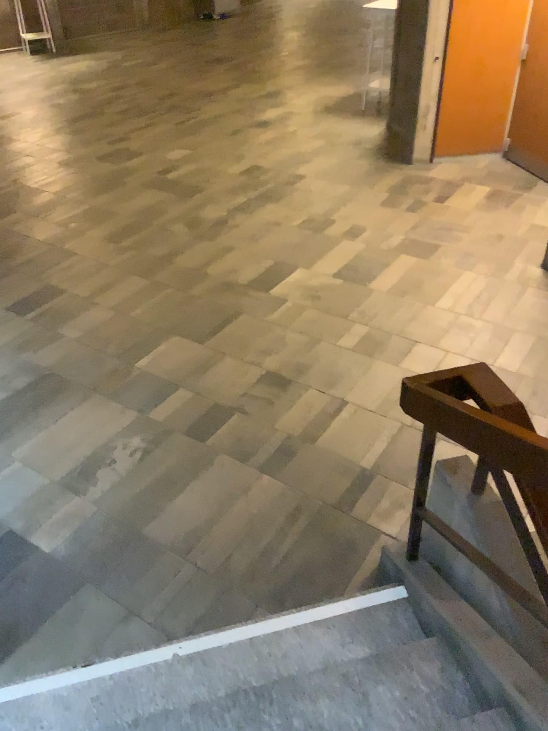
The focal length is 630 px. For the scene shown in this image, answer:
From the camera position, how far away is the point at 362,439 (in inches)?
131

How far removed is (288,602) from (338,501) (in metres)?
0.60

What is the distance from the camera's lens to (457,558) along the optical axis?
2373 millimetres

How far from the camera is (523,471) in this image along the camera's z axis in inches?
62.3

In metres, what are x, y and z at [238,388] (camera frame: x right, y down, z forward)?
(-0.21, 0.13, 3.68)

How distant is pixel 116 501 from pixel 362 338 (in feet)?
6.15

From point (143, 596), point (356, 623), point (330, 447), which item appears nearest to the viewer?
point (356, 623)

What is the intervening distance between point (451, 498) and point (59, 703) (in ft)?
5.09

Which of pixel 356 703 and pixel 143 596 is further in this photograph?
pixel 143 596

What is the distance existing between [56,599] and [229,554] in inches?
28.7

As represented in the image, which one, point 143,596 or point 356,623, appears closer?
point 356,623

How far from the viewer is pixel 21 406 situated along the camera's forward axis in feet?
11.8

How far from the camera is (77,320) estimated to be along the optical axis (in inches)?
169

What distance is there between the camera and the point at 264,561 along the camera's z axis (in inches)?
108

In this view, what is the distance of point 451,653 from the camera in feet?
6.84

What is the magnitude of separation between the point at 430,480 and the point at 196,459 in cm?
129

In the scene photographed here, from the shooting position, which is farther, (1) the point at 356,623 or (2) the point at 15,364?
(2) the point at 15,364

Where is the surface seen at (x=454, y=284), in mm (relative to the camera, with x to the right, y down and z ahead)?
(1308, -585, 4567)

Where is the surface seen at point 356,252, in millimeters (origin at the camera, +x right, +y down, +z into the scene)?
(650, -892, 4950)

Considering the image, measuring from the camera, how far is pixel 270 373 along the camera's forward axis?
3790 mm

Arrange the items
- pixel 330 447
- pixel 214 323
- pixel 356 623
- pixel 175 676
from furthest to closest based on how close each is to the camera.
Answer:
pixel 214 323, pixel 330 447, pixel 356 623, pixel 175 676

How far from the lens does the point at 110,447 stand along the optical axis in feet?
10.8

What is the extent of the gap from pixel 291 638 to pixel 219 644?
261mm
